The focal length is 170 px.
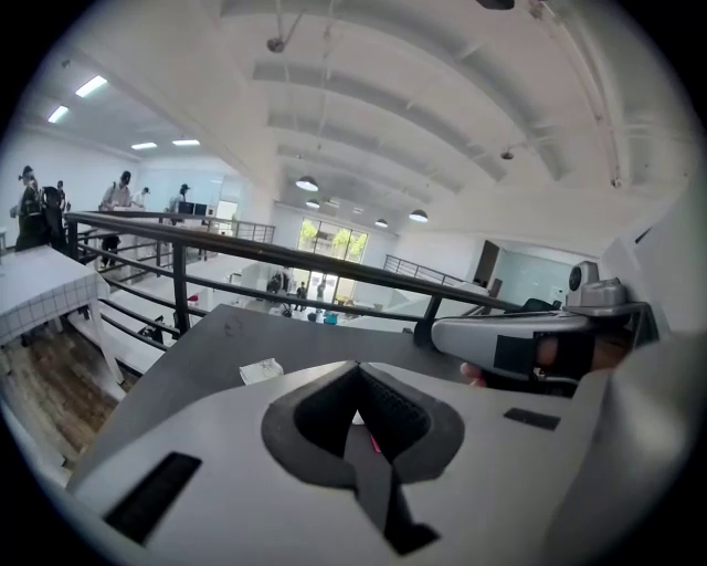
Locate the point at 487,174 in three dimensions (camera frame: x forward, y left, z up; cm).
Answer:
(330.2, -353.5, 285.7)

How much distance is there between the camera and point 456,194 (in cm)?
480.7

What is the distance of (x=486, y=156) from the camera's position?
109.16 inches

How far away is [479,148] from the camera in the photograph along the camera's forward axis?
2.659 metres

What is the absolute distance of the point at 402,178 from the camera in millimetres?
5088

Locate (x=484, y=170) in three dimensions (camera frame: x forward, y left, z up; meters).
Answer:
(3.255, -3.391, 2.899)

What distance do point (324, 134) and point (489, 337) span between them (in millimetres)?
5590

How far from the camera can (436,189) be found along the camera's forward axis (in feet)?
16.520

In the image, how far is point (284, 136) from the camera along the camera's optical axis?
366.3 centimetres

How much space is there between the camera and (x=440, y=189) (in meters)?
4.986

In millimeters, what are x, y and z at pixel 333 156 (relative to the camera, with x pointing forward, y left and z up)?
(4741, 732, 4115)

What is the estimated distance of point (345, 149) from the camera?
430.5 cm

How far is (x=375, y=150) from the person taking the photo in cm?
409.2

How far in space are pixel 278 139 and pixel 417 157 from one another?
3926 mm
